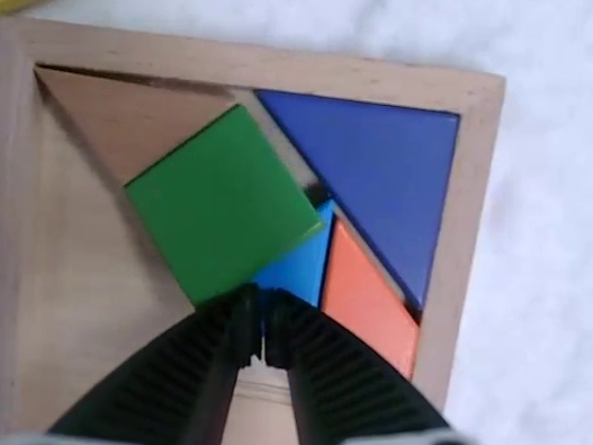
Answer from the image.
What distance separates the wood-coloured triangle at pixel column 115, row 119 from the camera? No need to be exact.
~116 mm
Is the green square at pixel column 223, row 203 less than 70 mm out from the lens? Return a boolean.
false
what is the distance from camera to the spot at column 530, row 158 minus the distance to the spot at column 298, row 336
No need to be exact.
~20 mm
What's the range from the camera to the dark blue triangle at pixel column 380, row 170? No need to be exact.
~118 mm
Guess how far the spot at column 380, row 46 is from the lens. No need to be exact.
~123 mm
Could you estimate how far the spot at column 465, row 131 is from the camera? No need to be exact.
~117 mm
